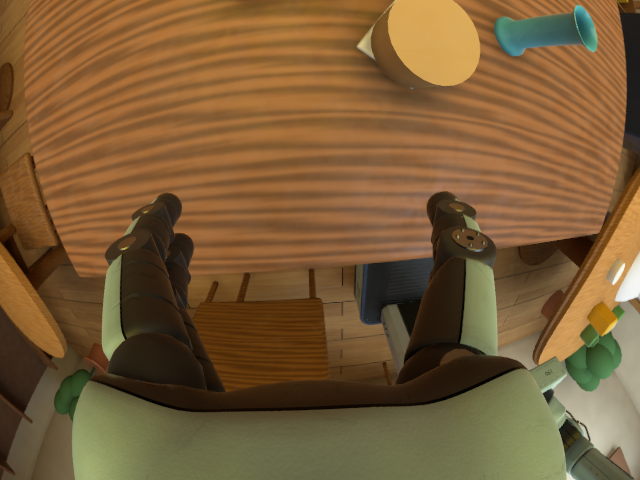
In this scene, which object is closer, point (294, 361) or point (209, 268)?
point (209, 268)

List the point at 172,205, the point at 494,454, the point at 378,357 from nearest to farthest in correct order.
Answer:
the point at 494,454 → the point at 172,205 → the point at 378,357

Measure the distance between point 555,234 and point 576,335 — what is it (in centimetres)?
129.9

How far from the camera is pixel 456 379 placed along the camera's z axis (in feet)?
0.11

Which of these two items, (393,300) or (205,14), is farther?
(393,300)

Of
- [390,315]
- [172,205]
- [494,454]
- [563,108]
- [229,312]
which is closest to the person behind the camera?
[494,454]

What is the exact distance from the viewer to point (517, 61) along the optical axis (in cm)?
20.0

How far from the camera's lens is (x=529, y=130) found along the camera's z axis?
0.25 m

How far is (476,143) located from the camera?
266 millimetres

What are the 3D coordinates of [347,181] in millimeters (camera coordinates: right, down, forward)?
(33, -69, 288)

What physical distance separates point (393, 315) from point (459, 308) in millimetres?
1104

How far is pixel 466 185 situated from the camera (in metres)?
0.30

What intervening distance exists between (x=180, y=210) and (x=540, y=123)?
47.1cm

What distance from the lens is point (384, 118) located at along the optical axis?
0.823 feet

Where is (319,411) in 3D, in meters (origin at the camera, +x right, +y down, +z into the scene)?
(0.000, 0.022, 0.026)

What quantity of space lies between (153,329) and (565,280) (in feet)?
10.23

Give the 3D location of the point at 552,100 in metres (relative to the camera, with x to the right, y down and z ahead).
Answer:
(0.369, -0.222, 0.222)

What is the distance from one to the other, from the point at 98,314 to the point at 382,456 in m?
2.54

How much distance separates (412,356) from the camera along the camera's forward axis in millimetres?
62

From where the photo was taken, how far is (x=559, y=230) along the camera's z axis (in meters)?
0.35

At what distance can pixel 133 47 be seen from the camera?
174 mm

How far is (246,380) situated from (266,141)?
546 mm

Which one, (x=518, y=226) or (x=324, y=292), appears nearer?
(x=518, y=226)
